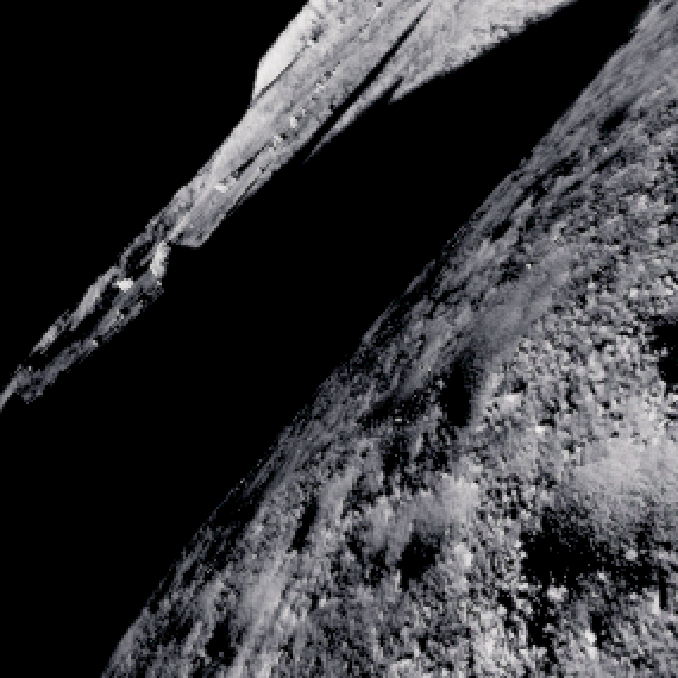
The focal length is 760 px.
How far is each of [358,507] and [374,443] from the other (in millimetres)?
808

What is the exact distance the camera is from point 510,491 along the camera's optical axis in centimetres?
404

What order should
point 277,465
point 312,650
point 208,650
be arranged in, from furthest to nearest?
1. point 277,465
2. point 208,650
3. point 312,650

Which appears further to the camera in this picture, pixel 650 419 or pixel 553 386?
pixel 553 386

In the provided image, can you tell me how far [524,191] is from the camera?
9.99 meters

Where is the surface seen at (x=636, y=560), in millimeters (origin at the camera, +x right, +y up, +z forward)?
(1099, -781, 2877)

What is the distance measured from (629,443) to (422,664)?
1.40m

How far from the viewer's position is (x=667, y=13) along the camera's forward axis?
12877 millimetres

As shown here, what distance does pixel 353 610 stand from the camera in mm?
4830

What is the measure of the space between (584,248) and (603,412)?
6.82ft

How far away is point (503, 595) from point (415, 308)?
7083 millimetres

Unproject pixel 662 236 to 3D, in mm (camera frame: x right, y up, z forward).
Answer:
(1891, 587, 4202)

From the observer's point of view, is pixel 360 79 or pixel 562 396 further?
pixel 360 79

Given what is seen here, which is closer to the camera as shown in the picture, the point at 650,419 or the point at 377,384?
the point at 650,419

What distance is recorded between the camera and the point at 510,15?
131ft

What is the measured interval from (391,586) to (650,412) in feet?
6.39

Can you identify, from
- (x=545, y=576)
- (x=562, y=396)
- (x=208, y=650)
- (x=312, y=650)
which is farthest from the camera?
(x=208, y=650)

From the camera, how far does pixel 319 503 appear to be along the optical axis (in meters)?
6.84

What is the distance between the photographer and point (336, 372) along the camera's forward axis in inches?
482

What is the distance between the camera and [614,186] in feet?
19.3

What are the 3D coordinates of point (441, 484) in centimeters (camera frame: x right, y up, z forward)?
(66, -84, 489)

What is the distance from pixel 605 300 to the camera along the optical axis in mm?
4308

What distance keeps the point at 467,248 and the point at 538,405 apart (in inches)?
249
